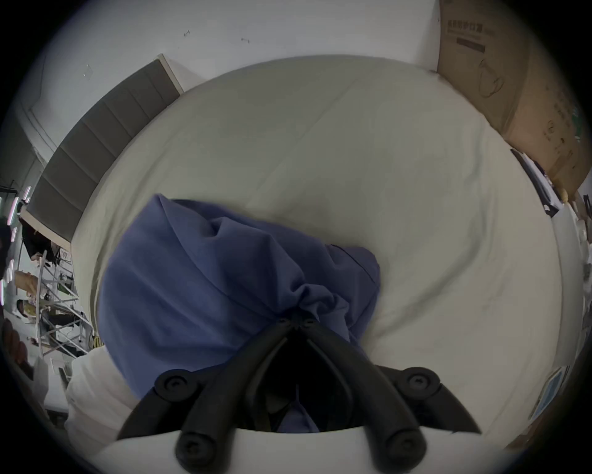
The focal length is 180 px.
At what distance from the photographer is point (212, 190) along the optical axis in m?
0.164

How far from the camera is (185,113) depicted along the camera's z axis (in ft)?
1.201

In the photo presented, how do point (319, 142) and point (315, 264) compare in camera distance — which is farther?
point (319, 142)

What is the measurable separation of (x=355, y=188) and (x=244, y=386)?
140 mm

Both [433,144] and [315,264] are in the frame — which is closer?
[315,264]

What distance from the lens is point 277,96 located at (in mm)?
246

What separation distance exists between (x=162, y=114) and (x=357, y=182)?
3.258 feet

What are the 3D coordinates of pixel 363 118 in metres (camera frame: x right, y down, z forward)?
(0.083, -0.146, 0.173)

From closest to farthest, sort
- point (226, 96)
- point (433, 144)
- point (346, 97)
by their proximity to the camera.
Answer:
point (433, 144), point (346, 97), point (226, 96)

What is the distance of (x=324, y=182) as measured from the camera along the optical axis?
0.139 m

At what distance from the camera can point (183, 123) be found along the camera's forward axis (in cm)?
31.3

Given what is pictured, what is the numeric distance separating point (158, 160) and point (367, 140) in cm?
35.5

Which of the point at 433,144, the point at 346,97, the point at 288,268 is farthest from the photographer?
the point at 346,97

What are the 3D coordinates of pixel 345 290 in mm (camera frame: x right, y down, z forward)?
(33, 35, 108)

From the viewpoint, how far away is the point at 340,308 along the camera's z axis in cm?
10.1

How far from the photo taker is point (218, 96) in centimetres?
35.0

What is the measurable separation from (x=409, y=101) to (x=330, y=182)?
0.234 metres

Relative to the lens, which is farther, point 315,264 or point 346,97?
point 346,97

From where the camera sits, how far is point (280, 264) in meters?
0.113

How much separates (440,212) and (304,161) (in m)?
0.126

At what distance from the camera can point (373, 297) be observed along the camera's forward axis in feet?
0.355

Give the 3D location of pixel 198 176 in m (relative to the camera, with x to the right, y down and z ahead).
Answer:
(-0.115, -0.072, 0.181)

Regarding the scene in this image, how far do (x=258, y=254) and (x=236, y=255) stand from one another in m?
0.018
